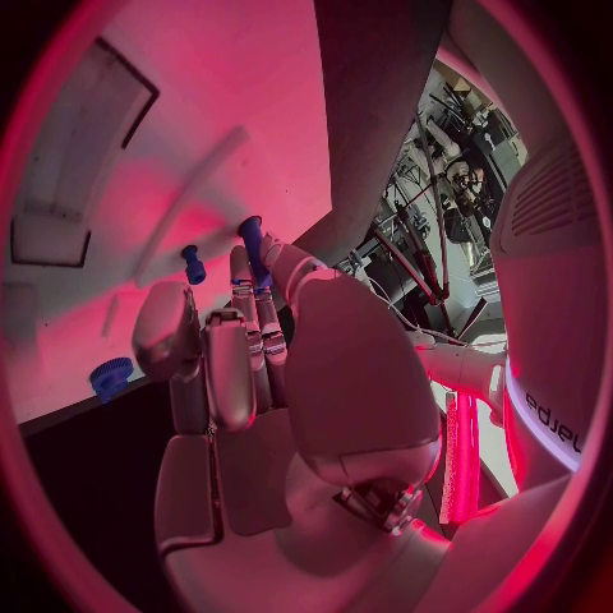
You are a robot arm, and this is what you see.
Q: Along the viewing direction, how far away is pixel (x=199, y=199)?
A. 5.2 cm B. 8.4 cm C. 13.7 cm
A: B. 8.4 cm
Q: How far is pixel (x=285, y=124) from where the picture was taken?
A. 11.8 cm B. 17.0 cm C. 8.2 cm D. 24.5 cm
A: C. 8.2 cm
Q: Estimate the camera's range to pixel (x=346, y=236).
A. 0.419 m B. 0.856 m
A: A. 0.419 m
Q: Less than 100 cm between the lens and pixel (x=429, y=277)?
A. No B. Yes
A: B. Yes
